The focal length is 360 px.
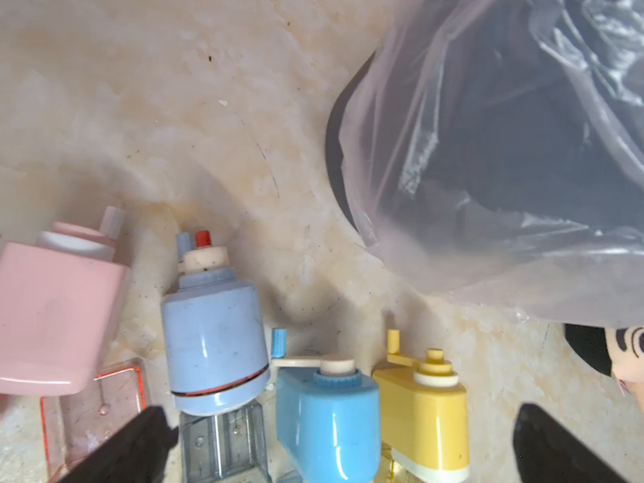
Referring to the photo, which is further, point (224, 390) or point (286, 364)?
point (286, 364)

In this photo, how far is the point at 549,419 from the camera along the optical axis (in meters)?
0.084

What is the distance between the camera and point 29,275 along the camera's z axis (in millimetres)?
178

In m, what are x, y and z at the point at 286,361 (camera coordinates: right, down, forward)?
(-0.025, 0.080, 0.264)

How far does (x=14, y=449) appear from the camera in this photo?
0.233 metres

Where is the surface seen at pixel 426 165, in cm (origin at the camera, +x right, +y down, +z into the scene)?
(4.0, -2.7, 13.4)

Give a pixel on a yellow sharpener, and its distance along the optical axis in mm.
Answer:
(424, 414), 272 mm

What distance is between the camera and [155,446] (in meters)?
0.096

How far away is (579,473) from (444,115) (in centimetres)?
10.1

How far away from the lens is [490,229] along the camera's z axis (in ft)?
0.426

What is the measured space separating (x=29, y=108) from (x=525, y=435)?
32.0 cm

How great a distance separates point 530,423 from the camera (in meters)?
0.086

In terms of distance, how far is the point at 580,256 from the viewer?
0.119m

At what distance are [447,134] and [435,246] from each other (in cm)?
4.2

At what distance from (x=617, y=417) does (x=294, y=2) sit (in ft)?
2.126

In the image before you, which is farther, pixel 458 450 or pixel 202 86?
pixel 202 86

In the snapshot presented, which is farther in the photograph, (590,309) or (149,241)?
(149,241)

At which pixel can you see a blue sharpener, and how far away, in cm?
[329,425], 23.4 cm

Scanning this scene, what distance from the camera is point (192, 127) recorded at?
0.289 m
